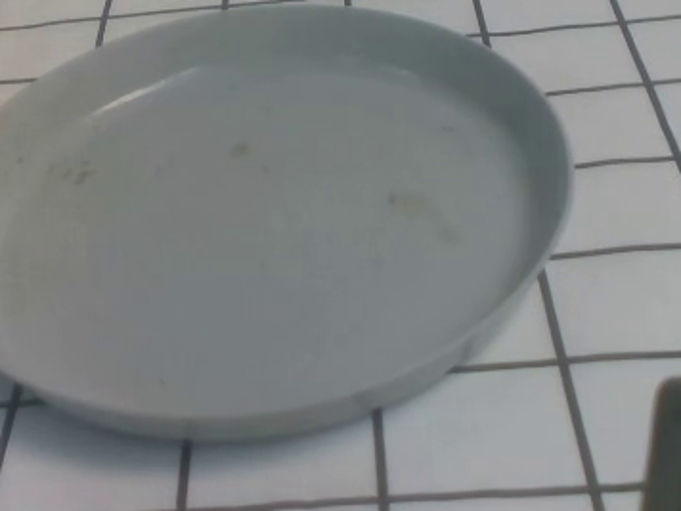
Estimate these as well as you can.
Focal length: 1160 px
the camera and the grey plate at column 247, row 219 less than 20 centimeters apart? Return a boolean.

false

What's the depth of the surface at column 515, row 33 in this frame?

42 centimeters

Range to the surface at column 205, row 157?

38 centimeters

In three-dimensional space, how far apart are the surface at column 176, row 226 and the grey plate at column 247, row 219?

2 centimeters

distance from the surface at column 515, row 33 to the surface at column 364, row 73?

6 centimeters

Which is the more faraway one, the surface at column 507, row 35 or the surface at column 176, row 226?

the surface at column 507, row 35

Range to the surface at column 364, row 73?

41 centimeters

